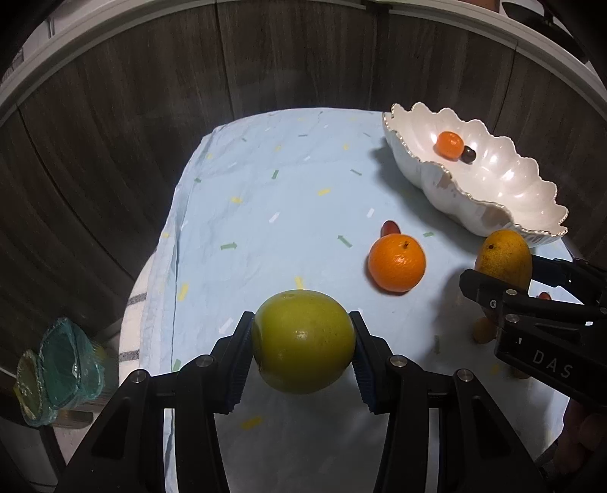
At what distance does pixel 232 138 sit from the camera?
1.053ft

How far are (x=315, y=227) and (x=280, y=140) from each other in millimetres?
180

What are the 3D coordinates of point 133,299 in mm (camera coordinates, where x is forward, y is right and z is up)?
(173, -155, -39)

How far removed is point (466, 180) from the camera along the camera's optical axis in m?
0.26

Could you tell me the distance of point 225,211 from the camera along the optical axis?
22.4 cm

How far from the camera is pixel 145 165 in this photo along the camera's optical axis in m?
0.36

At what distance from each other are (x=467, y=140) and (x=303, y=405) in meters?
0.43

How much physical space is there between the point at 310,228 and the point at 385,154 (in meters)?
0.18

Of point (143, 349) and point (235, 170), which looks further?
point (235, 170)

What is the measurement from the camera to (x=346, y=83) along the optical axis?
494 millimetres

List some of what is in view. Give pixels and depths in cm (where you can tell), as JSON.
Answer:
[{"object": "teal glass dish", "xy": [61, 372]}, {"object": "mango", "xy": [502, 258]}, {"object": "round green-yellow fruit", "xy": [303, 341], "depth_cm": 7.9}]

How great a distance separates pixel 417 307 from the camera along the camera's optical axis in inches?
6.48

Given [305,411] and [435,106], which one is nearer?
[305,411]

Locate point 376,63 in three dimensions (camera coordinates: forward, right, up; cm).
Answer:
(47.2, 21.8, 56.2)

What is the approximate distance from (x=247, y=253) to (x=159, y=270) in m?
0.09

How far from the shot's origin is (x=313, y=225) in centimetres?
21.4

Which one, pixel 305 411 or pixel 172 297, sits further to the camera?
pixel 172 297

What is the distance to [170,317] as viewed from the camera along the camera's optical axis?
0.522ft
